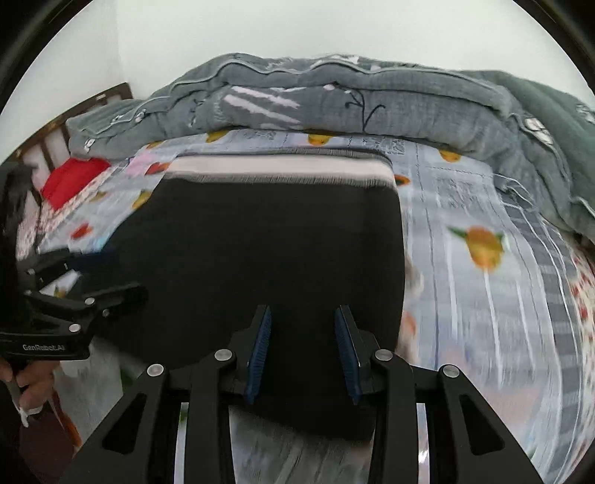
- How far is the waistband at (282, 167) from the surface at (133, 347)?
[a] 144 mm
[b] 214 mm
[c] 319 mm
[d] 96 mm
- b
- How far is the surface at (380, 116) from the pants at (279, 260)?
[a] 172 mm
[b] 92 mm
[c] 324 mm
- c
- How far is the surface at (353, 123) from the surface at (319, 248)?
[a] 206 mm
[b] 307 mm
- b
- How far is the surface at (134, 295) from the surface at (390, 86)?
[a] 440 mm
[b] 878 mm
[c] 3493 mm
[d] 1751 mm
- a
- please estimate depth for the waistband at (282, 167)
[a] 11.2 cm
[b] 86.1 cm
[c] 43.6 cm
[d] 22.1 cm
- d
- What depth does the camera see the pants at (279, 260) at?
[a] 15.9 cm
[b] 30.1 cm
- a
